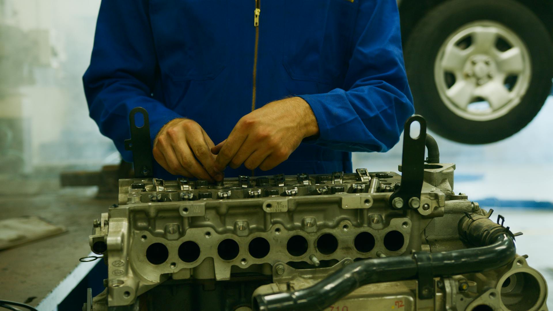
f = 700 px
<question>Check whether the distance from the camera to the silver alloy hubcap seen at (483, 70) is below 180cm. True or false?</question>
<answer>False.</answer>
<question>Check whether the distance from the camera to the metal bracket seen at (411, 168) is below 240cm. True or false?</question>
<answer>True.</answer>
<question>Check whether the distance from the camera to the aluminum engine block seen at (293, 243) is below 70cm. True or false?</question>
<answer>False.</answer>
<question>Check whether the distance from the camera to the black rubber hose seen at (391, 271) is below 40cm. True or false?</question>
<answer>False.</answer>
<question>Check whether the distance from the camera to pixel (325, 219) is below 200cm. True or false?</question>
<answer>True.</answer>
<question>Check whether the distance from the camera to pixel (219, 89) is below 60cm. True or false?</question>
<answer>False.</answer>
